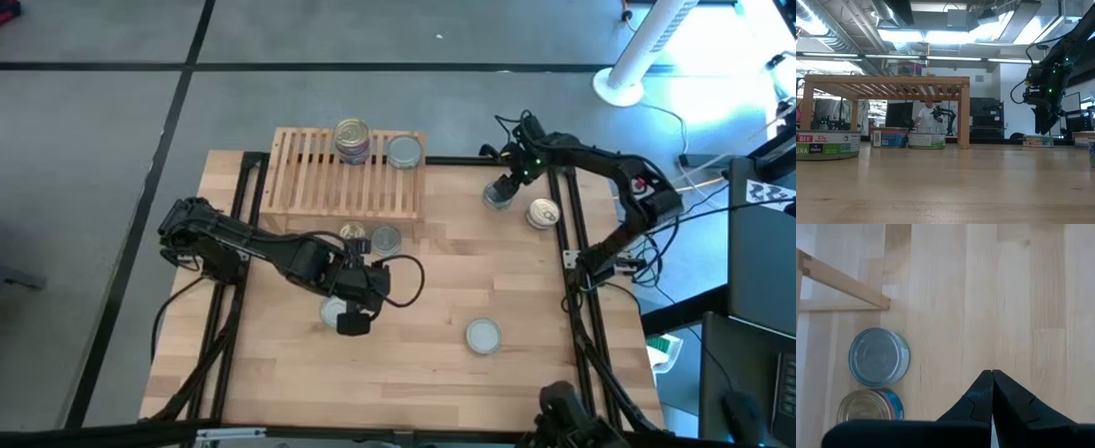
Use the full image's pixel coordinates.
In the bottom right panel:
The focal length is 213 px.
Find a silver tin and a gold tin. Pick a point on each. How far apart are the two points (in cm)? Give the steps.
Silver tin: at (878, 356), depth: about 30.1 cm
Gold tin: at (870, 409), depth: about 28.6 cm
Difference across the image: about 7.0 cm
Depth difference = 30.1 - 28.6 = 1.5 cm
Straight-line distance = sqrt(difference across the image^2 + depth difference^2) = sqrt(7.0^2 + 1.5^2) = 7.2 cm
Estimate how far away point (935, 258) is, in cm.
33.2
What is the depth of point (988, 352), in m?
0.305
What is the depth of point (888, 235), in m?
0.352
